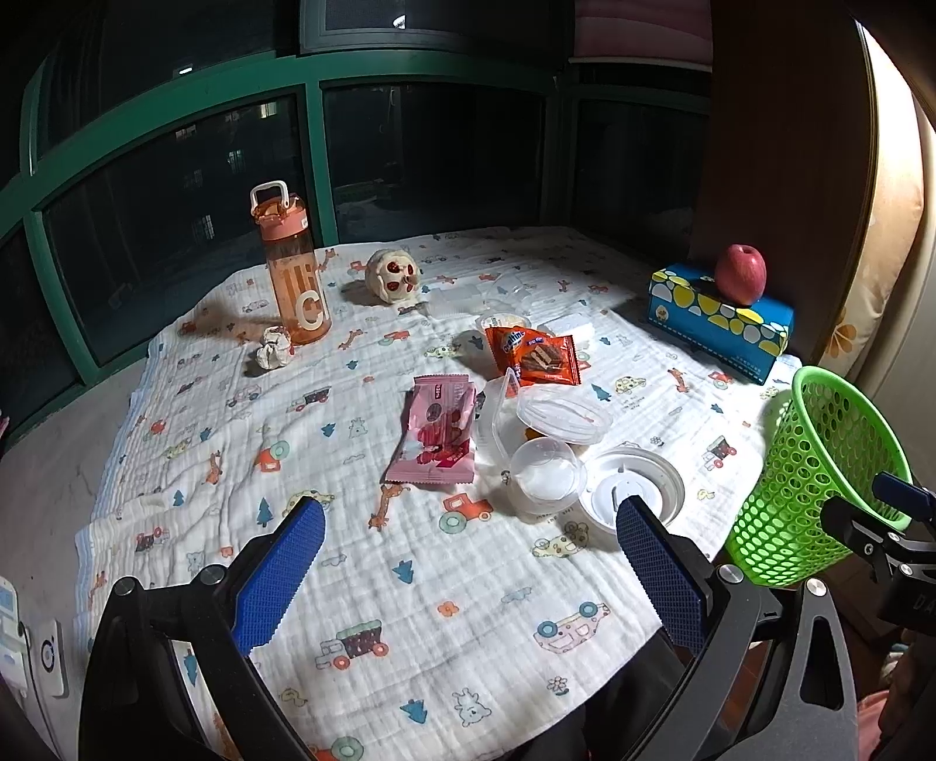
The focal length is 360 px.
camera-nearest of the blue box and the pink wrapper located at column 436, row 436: the pink wrapper
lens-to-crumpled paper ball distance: 0.411 m
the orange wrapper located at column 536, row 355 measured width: 0.065 m
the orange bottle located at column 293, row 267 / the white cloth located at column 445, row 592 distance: 0.419 m
